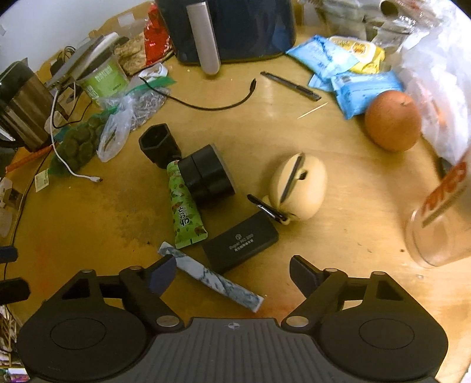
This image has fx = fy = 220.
From the camera's view, which of the two is not the leftmost: the green tube or the cream pouch?
A. the green tube
B. the cream pouch
B.
Picture a shutter sliding up over the image from the bottom. Which gets covered first: the black hexagonal cup or the dark air fryer?
A. the black hexagonal cup
B. the dark air fryer
A.
If the green tube were nudged slightly to the right from the camera's view, would the green tube and the cream pouch end up closer together or further apart?
A. further apart
B. closer together
B.
